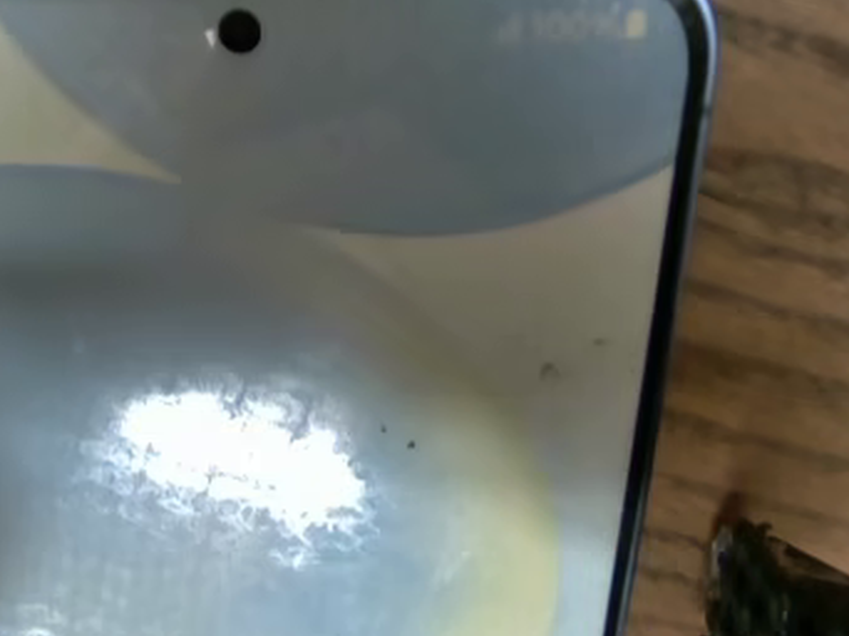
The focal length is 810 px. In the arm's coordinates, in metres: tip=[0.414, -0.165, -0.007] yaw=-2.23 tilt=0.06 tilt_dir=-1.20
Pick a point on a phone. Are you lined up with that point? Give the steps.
Phone: at (259, 204)
Where the gripper would land: (334, 570)
Offset right in the image ≈ -0.007 m
Offset up in the image ≈ 0.046 m
Image right, in the arm's axes = (cos(yaw), sin(yaw)) = (cos(-2.23), sin(-2.23)) = (-0.612, -0.790)
Image up, in the arm's axes = (-sin(yaw), cos(yaw)) = (0.790, -0.612)
Move = offset right × image right + offset up × image up = -0.007 × (-0.612, -0.790) + 0.046 × (0.790, -0.612) = (0.041, -0.023) m
Goal = tip + move = (0.414, -0.165) + (0.041, -0.023) = (0.455, -0.188) m
Length of the move = √(0.041² + (-0.023)²) = 0.047 m
Lined up (within 0.02 m)? 0.047 ≥ 0.02, so no
